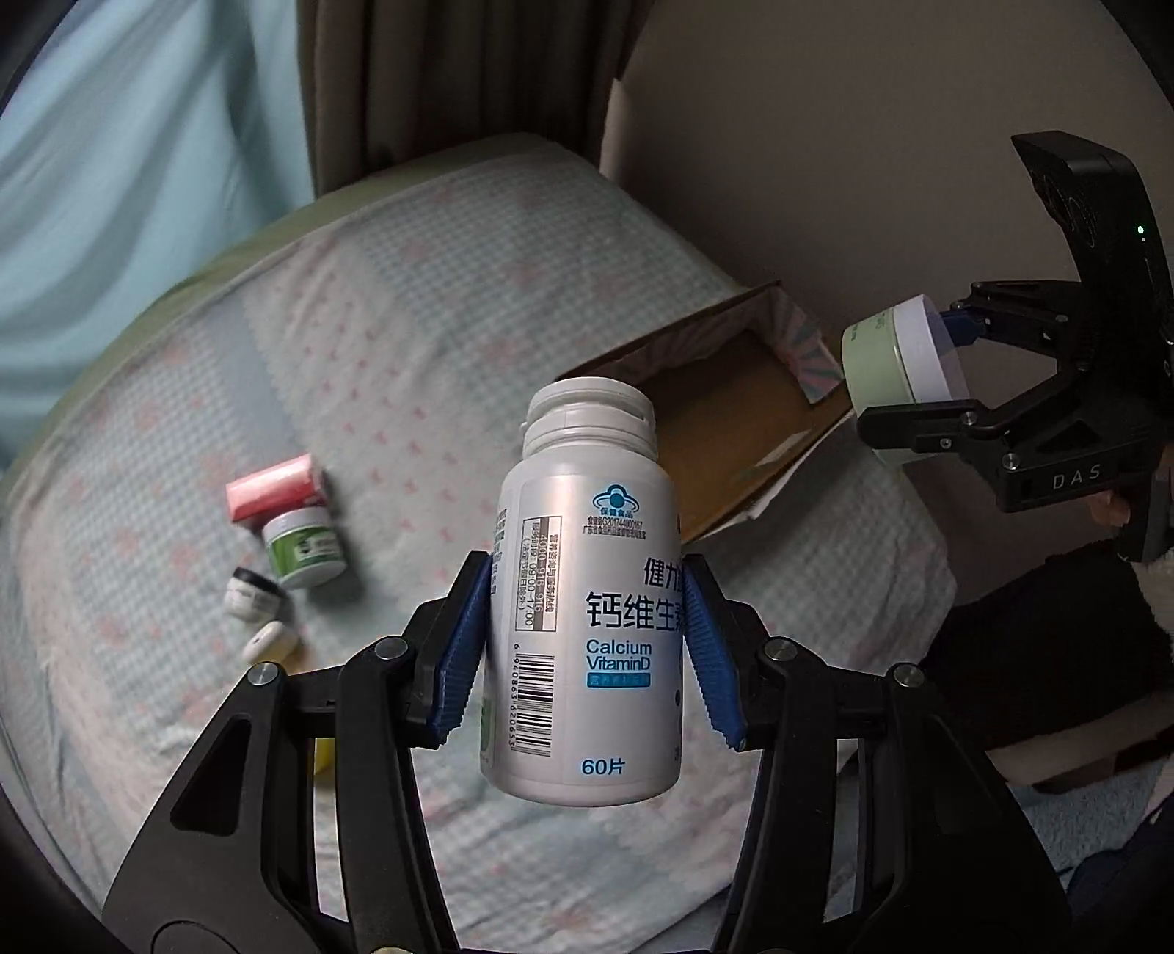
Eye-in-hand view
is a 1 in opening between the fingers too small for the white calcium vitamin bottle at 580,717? yes
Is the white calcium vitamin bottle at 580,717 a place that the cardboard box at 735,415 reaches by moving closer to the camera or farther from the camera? closer
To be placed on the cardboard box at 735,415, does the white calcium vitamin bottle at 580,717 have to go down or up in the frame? up
